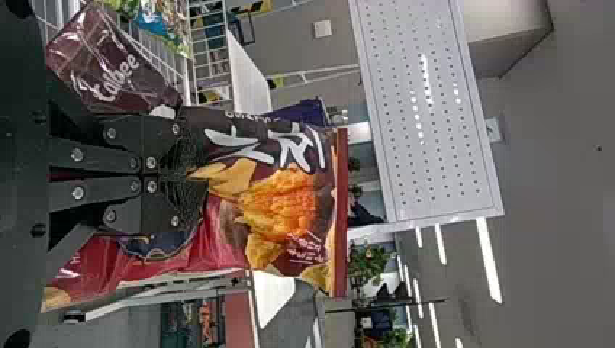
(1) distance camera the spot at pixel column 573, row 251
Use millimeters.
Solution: It's roughly 2254 mm from the lens.
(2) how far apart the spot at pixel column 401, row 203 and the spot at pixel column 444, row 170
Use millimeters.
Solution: roughly 92 mm
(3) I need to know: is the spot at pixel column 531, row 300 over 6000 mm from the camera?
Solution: no
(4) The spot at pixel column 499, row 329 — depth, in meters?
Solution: The camera is 3.66 m from the spot at pixel column 499, row 329.
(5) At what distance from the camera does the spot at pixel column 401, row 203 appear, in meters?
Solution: Roughly 0.53 m from the viewpoint.
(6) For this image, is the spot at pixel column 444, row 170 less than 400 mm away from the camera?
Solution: no
